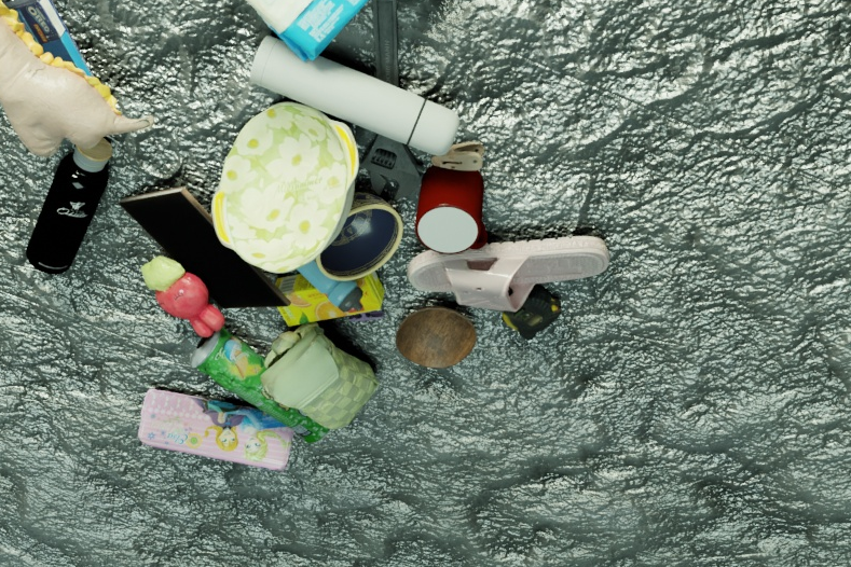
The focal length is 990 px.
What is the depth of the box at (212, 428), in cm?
151.4
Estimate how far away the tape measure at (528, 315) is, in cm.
124.7
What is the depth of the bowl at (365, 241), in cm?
117.7
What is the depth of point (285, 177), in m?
1.081
